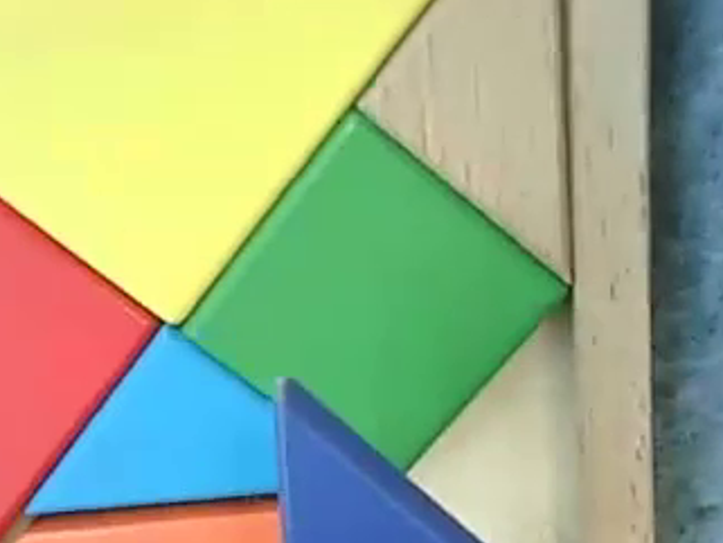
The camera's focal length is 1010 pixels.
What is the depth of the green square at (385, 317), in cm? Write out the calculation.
Physical span ≈ 3.5 cm
Opposite edges: (265, 219), (476, 391)
Span in the image = √((476 - 265)² + (391 - 219)²) = 272 px
Depth = focal length · physical span / span in the image = 1010 · 3.5 / 272 = 13.0 cm
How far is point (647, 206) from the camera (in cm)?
12.4
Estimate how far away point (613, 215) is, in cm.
12.5
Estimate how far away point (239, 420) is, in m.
0.136
